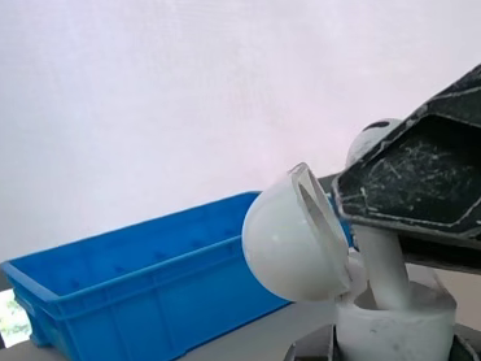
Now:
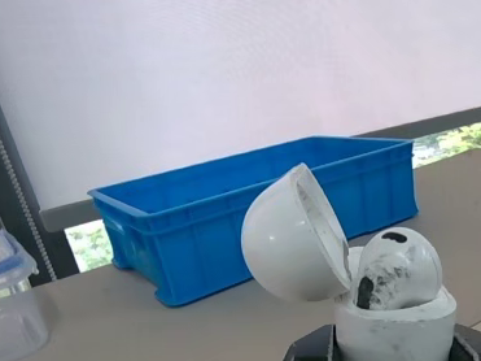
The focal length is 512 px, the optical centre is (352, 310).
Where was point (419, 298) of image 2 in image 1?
moved
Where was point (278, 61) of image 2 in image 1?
[212, 115]
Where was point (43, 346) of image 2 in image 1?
out of view
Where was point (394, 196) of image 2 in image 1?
hidden
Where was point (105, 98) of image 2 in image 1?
[24, 159]
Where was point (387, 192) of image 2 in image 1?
hidden
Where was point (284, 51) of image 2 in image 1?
[219, 105]
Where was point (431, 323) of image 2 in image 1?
moved
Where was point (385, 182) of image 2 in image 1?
hidden
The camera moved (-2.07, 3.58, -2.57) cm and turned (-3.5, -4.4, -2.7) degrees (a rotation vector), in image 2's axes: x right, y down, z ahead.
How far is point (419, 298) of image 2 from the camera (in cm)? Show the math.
Same point in image 1: it moved, so can't triangulate
Depth ≈ 8.0 cm
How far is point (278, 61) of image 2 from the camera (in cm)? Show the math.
Same point in image 1: (212, 115)
Lens distortion: small
Corrected for the turn = (212, 115) rotated by (3.5, 4.4, 2.7) degrees = (261, 76)
Shift in x = 261 − 278 = -17 px
Pixels from centre = 261 − 352 = -91 px
Depth = (focal length × move right − pixels from centre × move ahead) / shift = (512 × (-2.07) − (-91) × (-2.57)) / (-17) = (-1059.84 − 233.87) / (-17) = -1293.71 / (-17) = 76.1 cm
